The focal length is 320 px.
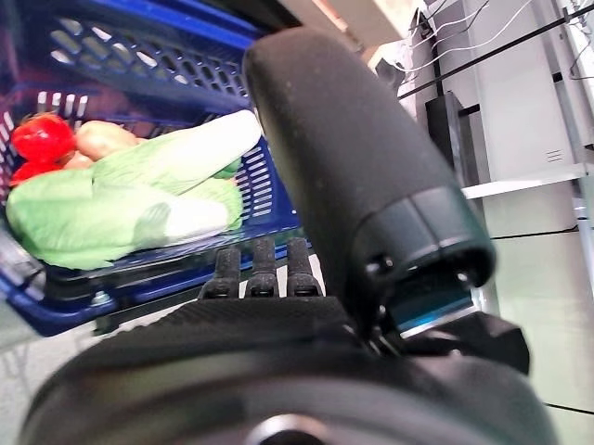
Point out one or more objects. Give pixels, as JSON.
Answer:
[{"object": "red vegetable", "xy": [42, 139]}, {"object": "cabbages", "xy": [140, 190]}]

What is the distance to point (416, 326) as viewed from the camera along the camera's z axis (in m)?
0.063

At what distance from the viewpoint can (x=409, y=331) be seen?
0.208 feet
